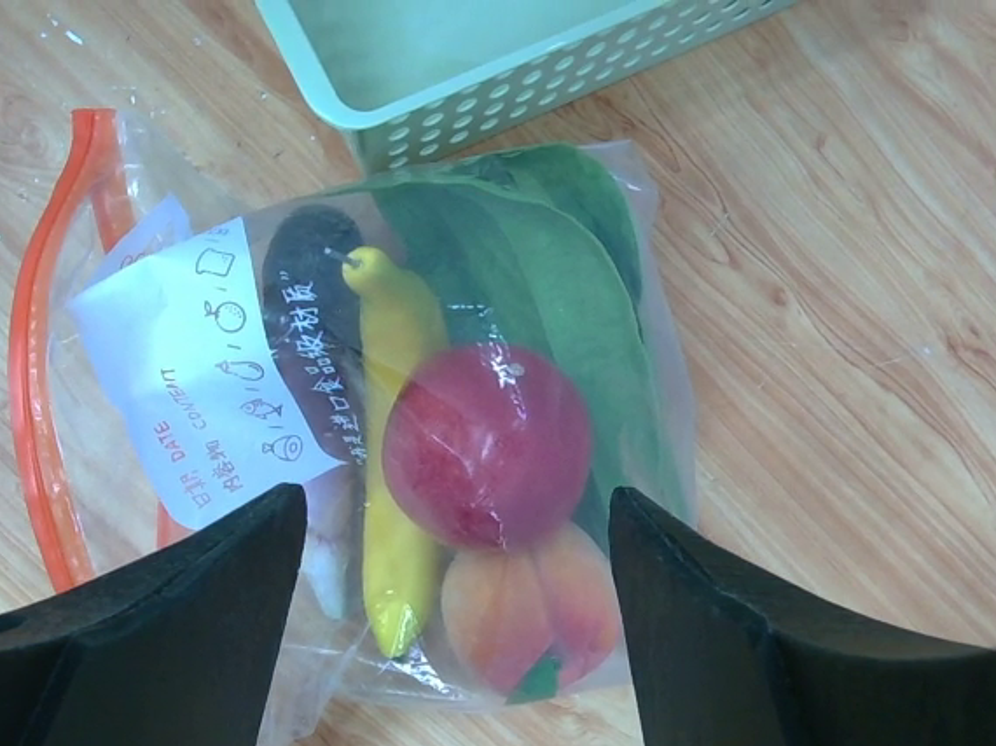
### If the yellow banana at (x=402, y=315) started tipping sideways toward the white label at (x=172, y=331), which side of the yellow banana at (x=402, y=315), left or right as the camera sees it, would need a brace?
left

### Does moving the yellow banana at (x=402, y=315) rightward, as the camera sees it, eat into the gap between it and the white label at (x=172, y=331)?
no

